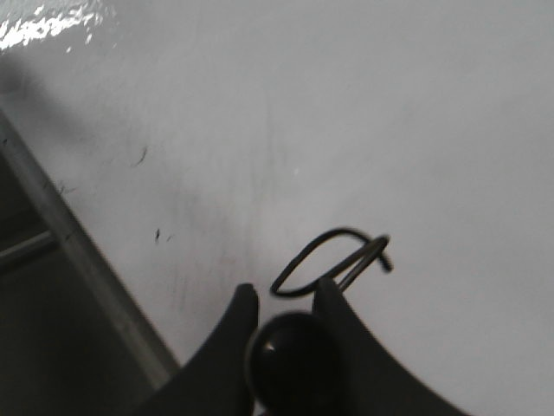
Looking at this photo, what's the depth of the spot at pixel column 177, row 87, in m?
0.236 m
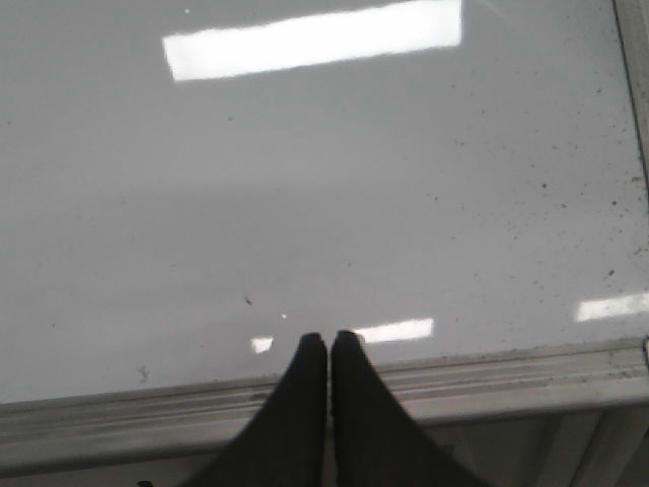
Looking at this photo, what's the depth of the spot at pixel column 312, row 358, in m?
0.098 m
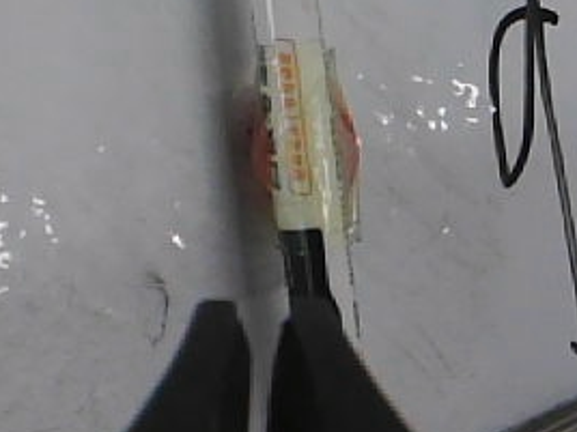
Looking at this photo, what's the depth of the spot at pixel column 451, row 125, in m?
0.288 m
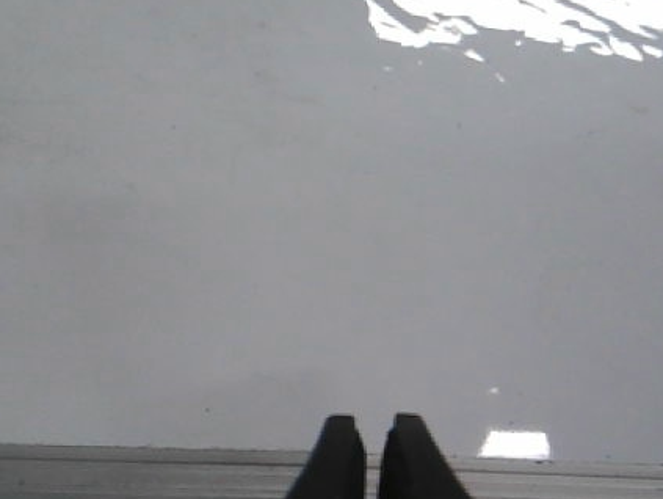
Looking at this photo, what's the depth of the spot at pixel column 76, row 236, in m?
0.177 m
